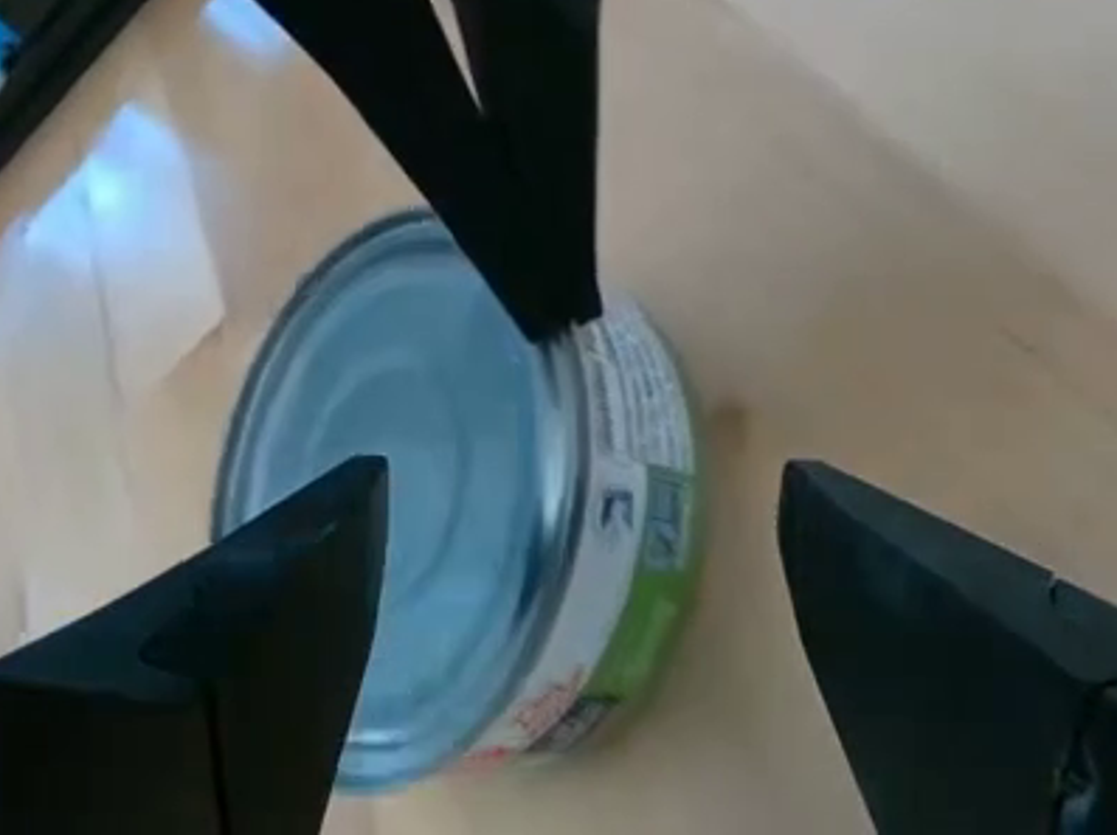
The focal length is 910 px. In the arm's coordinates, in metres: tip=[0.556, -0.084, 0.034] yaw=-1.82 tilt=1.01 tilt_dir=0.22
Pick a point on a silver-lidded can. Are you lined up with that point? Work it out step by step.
Silver-lidded can: at (415, 524)
Where the gripper would land if lowered vertically: (604, 504)
Error right in the picture ≈ -0.030 m
Error up in the picture ≈ 0.003 m
Picture right, in the arm's axes = (cos(yaw), sin(yaw)) = (cos(-1.82), sin(-1.82)) = (-0.247, -0.969)
Picture up, in the arm's axes = (-sin(yaw), cos(yaw)) = (0.969, -0.247)
Move = error right × picture right + error up × picture up = -0.030 × (-0.247, -0.969) + 0.003 × (0.969, -0.247) = (0.010, 0.028) m
Target = tip + move = (0.556, -0.084) + (0.010, 0.028) = (0.566, -0.056) m
Length of the move = √(0.010² + 0.028²) = 0.030 m
Lined up (within 0.02 m)? 0.030 ≥ 0.02, so no
